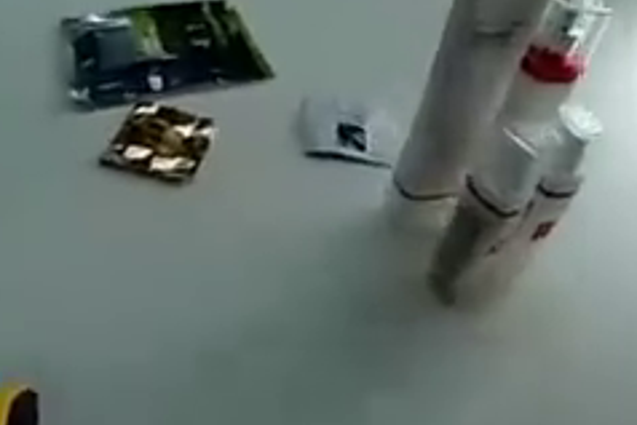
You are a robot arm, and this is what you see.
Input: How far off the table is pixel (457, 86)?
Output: 11.3 centimetres
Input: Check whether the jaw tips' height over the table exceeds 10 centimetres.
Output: yes
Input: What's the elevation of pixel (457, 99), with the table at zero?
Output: 10.5 centimetres
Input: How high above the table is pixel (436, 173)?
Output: 5.5 centimetres
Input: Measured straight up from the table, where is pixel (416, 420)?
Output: 0.0 centimetres
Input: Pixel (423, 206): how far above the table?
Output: 2.7 centimetres
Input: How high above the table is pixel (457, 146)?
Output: 7.6 centimetres
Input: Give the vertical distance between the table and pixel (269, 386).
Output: 0.0 centimetres
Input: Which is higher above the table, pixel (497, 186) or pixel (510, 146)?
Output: pixel (510, 146)
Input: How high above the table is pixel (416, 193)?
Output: 3.6 centimetres
